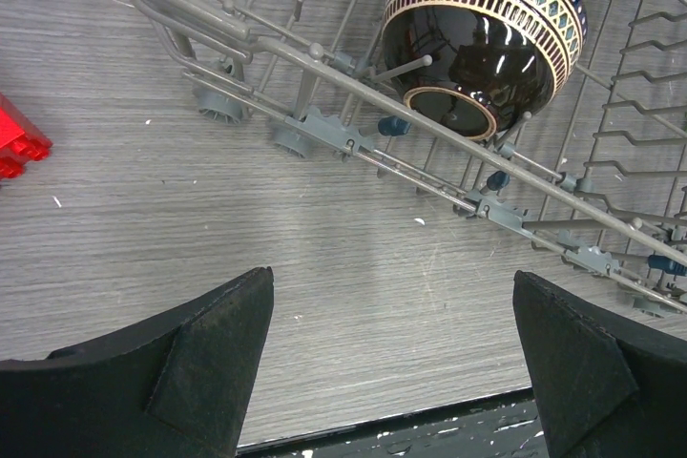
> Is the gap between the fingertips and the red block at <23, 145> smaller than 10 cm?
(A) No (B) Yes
A
